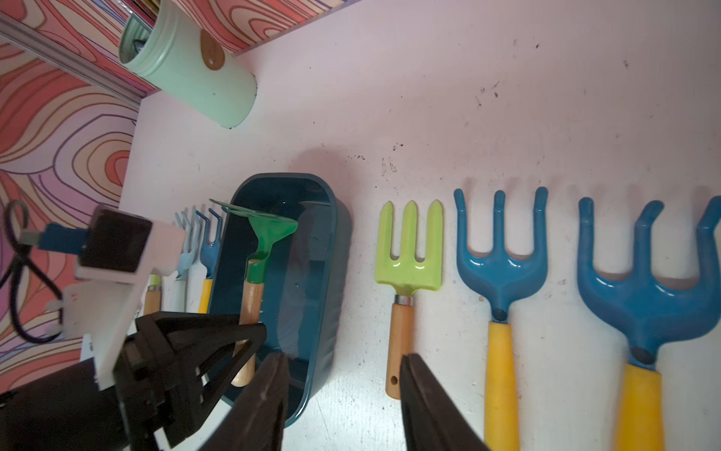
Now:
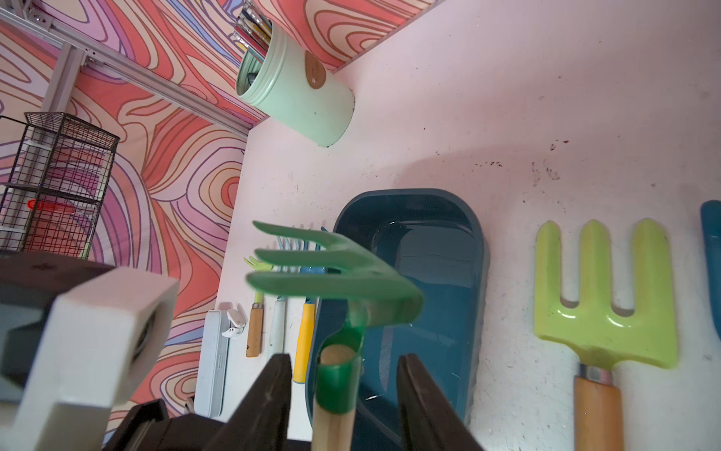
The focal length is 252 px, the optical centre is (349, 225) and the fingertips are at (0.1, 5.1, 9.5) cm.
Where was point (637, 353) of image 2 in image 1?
[424, 284]
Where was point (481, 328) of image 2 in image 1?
[344, 280]
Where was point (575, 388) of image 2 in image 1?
[392, 311]
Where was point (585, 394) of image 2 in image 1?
[395, 313]
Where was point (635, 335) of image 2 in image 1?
[424, 273]
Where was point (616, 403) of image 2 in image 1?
[410, 316]
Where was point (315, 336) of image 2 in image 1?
[211, 305]
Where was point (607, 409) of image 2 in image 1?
[405, 320]
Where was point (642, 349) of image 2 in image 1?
[426, 281]
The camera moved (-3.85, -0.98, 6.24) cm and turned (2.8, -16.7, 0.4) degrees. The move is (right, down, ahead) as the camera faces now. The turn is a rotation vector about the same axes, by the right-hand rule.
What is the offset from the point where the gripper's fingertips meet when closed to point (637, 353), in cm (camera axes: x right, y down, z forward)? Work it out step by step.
Same point in image 1: (424, 284)
Lens distortion: small
Corrected for the turn = (424, 284) rotated by (-2.8, 16.7, -0.4) degrees = (517, 306)
Disparity in x = 517 − 637 = -120 px
Pixels from centre = 517 − 349 = 168 px
Depth = (focal length × move right − pixels from centre × move ahead) / disparity = (252 × (-3.85) − 168 × 6.24) / (-120) = (-970.2 − 1048.32) / (-120) = -2018.52 / (-120) = 16.8 cm
Right of the camera ≈ 19.3 cm
Down from the camera ≈ 8.0 cm
Offset = (right, down, depth) − fingertips = (19.3, 8.0, 16.8) − (0.1, 5.1, 9.5) = (19.2, 2.9, 7.3) cm
Between the fingers? no
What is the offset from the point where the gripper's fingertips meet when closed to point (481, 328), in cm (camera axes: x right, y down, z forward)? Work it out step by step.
Same point in image 1: (344, 280)
Lens distortion: small
Corrected for the turn = (344, 280) rotated by (-2.8, 16.7, -0.4) degrees = (420, 295)
Disparity in x = 420 − 481 = -61 px
Pixels from centre = 420 − 349 = 71 px
Depth = (focal length × move right − pixels from centre × move ahead) / disparity = (252 × (-3.85) − 71 × 6.24) / (-61) = (-970.2 − 443.04) / (-61) = -1413.24 / (-61) = 23.2 cm
Right of the camera ≈ 12.2 cm
Down from the camera ≈ 8.8 cm
Offset = (right, down, depth) − fingertips = (12.2, 8.8, 23.2) − (0.1, 5.1, 9.5) = (12.1, 3.7, 13.7) cm
Between the fingers? no
